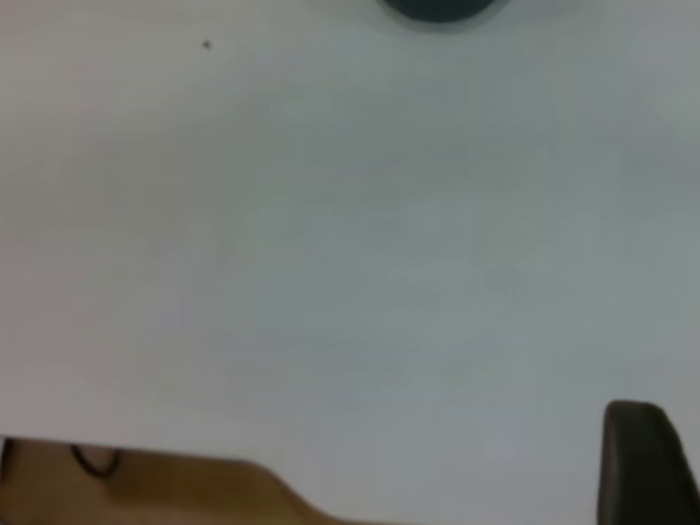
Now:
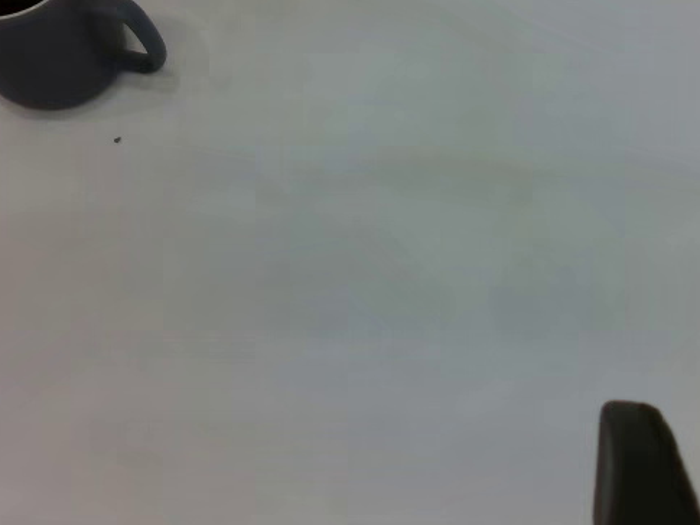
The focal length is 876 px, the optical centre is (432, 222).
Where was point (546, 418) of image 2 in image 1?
[660, 343]
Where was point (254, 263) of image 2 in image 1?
[353, 177]
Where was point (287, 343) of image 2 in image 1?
[390, 263]
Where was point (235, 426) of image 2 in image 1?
[342, 346]
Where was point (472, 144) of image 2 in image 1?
[582, 42]
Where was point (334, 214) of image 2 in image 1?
[433, 123]
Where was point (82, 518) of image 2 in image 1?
[200, 434]
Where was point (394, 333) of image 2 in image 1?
[500, 252]
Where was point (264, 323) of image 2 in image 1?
[366, 241]
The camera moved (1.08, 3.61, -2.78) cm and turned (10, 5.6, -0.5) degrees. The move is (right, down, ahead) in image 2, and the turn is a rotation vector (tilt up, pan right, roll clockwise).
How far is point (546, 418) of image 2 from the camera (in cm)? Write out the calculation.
Match in image 1: (660, 343)
Lens distortion: small
With the camera's turn undone = (660, 343) rotated by (-10, -5.6, 0.5) degrees = (576, 502)
Shift in y = 502 − 418 = 84 px
Pixels from centre = 502 − 222 = 280 px
Depth = (focal length × move down − pixels from centre × move ahead) / shift = (876 × 3.61 − 280 × (-2.78)) / 84 = (3162.36 − (-778.4)) / 84 = 3940.76 / 84 = 46.9 cm
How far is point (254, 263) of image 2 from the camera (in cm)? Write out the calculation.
Match in image 1: (353, 177)
Lens distortion: small
With the camera's turn undone = (353, 177) rotated by (-10, -5.6, 0.5) degrees = (264, 330)
Shift in y = 330 − 263 = 67 px
Pixels from centre = 330 − 222 = 108 px
Depth = (focal length × move down − pixels from centre × move ahead) / shift = (876 × 3.61 − 108 × (-2.78)) / 67 = (3162.36 − (-300.24)) / 67 = 3462.6 / 67 = 51.7 cm
